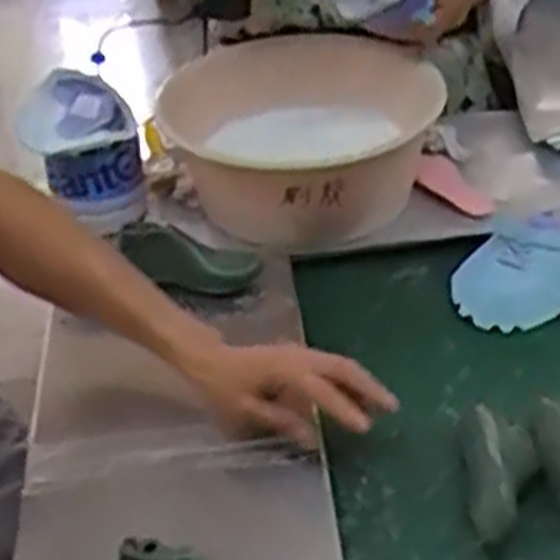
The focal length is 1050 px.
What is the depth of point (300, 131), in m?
1.068
